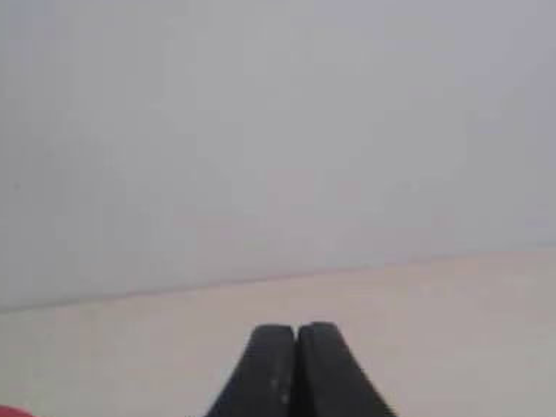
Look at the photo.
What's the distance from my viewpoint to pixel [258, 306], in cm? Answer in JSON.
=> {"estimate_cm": 67.2}
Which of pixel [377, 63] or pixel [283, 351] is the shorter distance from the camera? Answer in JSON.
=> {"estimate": "pixel [283, 351]"}
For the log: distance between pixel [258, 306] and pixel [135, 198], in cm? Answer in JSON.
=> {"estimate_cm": 15.3}
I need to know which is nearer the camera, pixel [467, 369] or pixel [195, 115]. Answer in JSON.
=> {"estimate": "pixel [467, 369]"}
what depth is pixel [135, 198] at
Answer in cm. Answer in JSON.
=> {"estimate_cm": 68.4}
